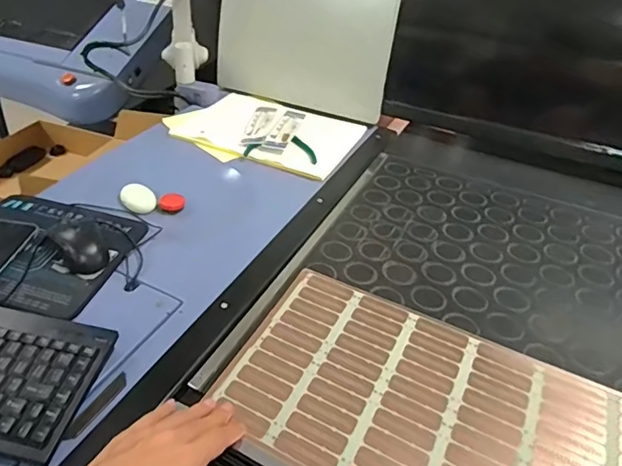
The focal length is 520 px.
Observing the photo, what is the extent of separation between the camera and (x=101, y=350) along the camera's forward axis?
49.9 cm

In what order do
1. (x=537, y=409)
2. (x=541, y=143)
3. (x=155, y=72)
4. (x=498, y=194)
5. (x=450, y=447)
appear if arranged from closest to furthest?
(x=450, y=447) → (x=537, y=409) → (x=498, y=194) → (x=541, y=143) → (x=155, y=72)

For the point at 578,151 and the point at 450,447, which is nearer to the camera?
the point at 450,447

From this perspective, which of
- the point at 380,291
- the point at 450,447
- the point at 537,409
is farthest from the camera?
the point at 380,291

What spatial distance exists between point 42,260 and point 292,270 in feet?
1.07

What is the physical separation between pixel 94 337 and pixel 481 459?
1.278 ft

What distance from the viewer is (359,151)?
38.87 inches

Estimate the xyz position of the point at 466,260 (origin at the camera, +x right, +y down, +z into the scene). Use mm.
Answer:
(208, 38, 741)

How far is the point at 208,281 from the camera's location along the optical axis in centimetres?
64.2

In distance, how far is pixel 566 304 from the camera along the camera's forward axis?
0.69 m

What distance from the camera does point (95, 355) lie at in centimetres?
49.2

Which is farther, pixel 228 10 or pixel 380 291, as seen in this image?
pixel 228 10

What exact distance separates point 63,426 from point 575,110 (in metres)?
1.63

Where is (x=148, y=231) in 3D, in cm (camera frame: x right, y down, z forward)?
(-23.4, -0.2, 71.3)

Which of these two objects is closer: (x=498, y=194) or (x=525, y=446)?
(x=525, y=446)

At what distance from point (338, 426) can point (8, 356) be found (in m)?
0.33

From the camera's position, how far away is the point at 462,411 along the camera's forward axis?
0.53m

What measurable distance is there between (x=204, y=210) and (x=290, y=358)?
336mm

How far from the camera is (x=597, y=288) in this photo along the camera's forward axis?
72.7 cm

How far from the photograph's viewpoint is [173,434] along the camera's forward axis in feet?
1.34

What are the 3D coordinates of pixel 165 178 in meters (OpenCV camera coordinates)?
(-0.250, -0.092, 0.854)

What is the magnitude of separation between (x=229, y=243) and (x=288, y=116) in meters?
0.42

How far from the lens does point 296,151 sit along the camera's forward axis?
92.8cm
